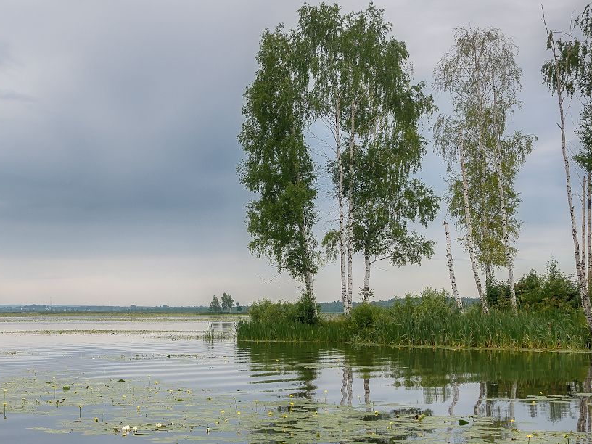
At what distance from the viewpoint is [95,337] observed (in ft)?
163

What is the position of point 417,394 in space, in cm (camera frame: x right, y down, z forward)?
(275, 395, 1543)

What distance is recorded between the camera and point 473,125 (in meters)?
44.2

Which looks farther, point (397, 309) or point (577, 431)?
point (397, 309)

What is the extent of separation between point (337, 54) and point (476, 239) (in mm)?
14368

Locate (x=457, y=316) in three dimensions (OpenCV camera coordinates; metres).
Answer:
(8.01, 4.82, 34.52)

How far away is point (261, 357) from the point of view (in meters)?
28.8

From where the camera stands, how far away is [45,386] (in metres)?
17.2

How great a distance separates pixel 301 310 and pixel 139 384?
24.9m

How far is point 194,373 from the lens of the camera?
2109cm

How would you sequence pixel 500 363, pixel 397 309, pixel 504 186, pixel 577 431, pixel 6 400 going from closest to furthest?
pixel 577 431
pixel 6 400
pixel 500 363
pixel 397 309
pixel 504 186

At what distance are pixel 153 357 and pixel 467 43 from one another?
84.2 ft

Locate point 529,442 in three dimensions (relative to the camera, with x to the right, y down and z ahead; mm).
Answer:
(3347, 3179, 9768)

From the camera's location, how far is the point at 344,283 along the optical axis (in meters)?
40.3

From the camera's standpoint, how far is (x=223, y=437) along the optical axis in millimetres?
10280

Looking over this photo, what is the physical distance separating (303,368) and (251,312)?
21.9 meters

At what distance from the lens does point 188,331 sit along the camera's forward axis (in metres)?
63.3

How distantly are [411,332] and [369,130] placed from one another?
13.1 metres

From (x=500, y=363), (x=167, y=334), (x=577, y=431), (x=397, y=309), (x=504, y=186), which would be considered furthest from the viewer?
(x=167, y=334)

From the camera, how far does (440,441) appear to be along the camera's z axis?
981 centimetres

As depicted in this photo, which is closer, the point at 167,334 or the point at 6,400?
the point at 6,400

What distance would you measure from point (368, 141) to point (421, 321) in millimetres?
12211

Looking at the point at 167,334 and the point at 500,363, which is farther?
the point at 167,334
